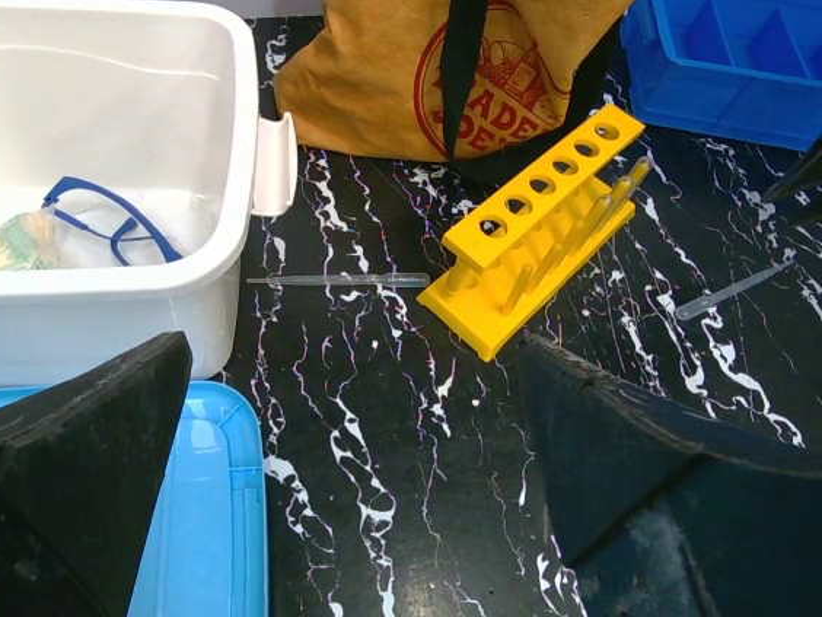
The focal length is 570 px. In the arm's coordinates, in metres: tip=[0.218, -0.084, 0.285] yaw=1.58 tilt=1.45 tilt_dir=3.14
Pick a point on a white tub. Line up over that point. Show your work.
White tub: at (21, 92)
Where the gripper would land: (319, 529)
Offset right in the picture ≈ -0.239 m
Offset up in the picture ≈ 0.277 m
Picture right, in the arm's axes = (cos(yaw), sin(yaw)) = (cos(1.58), sin(1.58)) = (-0.009, 1.000)
Picture up, in the arm's axes = (-sin(yaw), cos(yaw)) = (-1.000, -0.009)
Move = offset right · picture right + offset up · picture up = -0.239 · (-0.009, 1.000) + 0.277 · (-1.000, -0.009) = (-0.275, -0.241) m
Goal = tip + move = (0.218, -0.084) + (-0.275, -0.241) = (-0.057, -0.325) m
Length of the move = √((-0.275)² + (-0.241)²) = 0.366 m
Lined up to begin with (within 0.02 m)? 0.366 ≥ 0.02, so no
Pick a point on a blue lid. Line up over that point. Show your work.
Blue lid: at (204, 559)
Where the gripper would land: (319, 529)
Offset right in the picture ≈ -0.071 m
Offset up in the picture ≈ -0.021 m
Picture right, in the arm's axes = (cos(yaw), sin(yaw)) = (cos(1.58), sin(1.58)) = (-0.009, 1.000)
Picture up, in the arm's axes = (-sin(yaw), cos(yaw)) = (-1.000, -0.009)
Move = offset right · picture right + offset up · picture up = -0.071 · (-0.009, 1.000) + (-0.021) · (-1.000, -0.009) = (0.022, -0.071) m
Goal = tip + move = (0.218, -0.084) + (0.022, -0.071) = (0.240, -0.155) m
Length of the move = √(0.022² + (-0.071)²) = 0.074 m
Lined up to begin with (within 0.02 m)? 0.074 ≥ 0.02, so no
